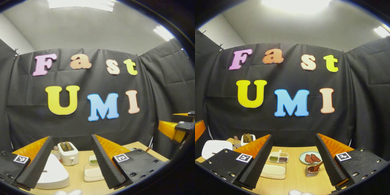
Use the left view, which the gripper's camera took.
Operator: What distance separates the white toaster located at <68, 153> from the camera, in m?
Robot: About 0.476 metres.
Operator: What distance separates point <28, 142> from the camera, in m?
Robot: About 0.638 metres.
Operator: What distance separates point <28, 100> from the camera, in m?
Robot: About 0.721 metres.
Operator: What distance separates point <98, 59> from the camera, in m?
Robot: About 1.041 metres.
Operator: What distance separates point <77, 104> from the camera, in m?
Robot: About 0.880 metres.
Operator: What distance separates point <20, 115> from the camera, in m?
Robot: About 0.657 metres.
